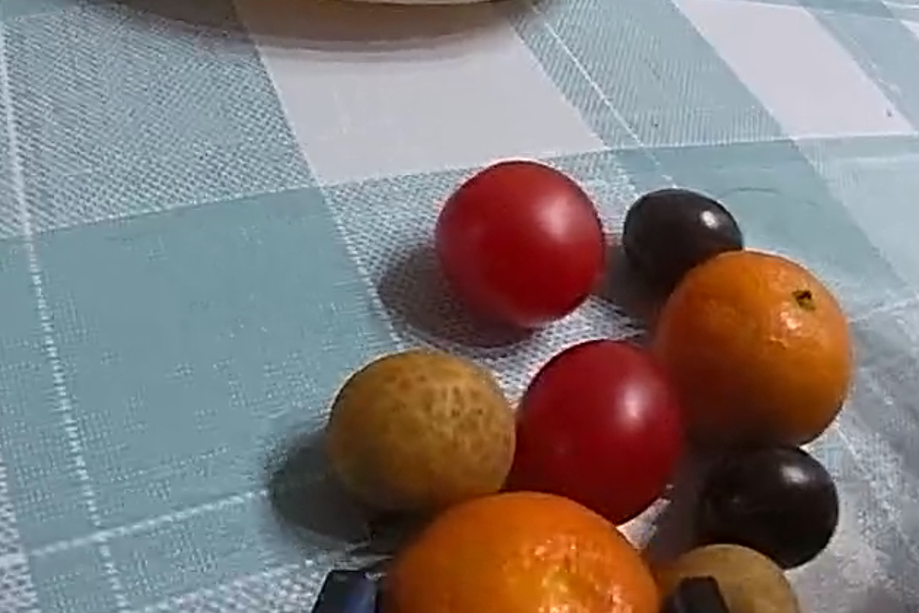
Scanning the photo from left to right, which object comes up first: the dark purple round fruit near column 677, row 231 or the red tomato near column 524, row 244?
the red tomato
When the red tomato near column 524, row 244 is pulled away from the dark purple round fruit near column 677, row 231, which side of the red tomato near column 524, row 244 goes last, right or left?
right
